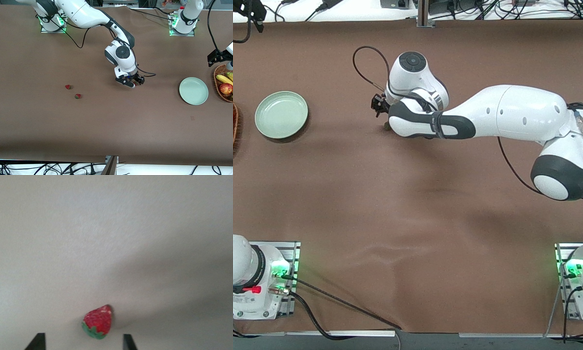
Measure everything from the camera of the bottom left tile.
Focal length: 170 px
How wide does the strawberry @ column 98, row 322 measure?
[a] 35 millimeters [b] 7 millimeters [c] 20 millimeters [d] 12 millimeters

[a]

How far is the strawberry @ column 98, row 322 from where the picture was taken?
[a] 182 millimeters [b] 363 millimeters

[a]

